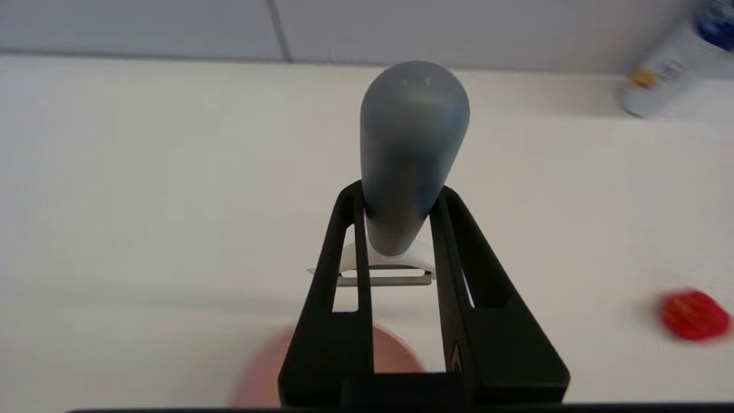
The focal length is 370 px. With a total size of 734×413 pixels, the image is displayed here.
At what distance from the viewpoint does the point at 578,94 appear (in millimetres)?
423

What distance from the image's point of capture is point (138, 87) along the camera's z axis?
0.413 m

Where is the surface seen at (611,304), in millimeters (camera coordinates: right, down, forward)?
(226, 88, 346)

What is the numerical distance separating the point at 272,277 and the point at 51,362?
20.5 cm

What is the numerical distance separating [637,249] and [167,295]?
459mm

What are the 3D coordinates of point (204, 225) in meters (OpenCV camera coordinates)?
(-0.167, 0.014, 0.366)

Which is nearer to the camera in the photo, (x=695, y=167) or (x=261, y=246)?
(x=261, y=246)

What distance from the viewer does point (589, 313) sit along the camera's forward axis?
344 mm

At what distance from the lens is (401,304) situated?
1.134ft

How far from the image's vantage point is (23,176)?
1.241 feet

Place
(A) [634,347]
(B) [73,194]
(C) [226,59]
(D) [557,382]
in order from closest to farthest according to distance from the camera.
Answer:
(D) [557,382], (A) [634,347], (B) [73,194], (C) [226,59]

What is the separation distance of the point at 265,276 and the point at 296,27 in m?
0.248

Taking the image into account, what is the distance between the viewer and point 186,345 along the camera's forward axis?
1.089ft

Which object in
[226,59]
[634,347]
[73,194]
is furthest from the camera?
[226,59]

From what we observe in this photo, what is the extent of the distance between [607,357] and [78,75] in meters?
0.623

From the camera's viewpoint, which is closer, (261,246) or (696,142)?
(261,246)

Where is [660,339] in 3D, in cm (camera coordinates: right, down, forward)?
(26.5, 11.8, 33.6)

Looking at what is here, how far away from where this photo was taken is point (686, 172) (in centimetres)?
39.2

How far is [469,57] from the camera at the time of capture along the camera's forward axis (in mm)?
406

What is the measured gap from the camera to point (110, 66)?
42.1 cm

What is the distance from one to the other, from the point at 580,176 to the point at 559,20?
0.514 ft

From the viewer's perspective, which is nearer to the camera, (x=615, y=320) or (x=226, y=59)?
(x=615, y=320)
